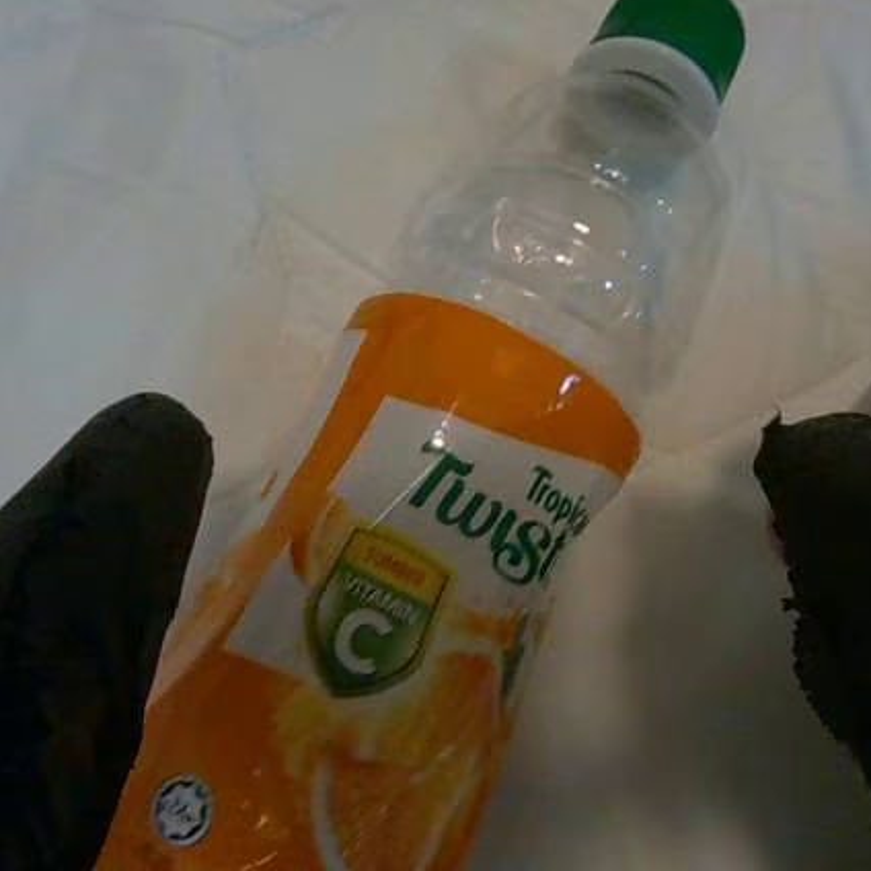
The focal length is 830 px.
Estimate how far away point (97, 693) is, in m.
0.067
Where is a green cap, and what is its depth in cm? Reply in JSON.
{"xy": [683, 13], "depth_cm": 15.7}
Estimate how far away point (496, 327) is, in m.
0.126
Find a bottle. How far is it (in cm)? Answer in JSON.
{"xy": [335, 695], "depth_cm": 11.2}
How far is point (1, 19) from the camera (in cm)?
18.7
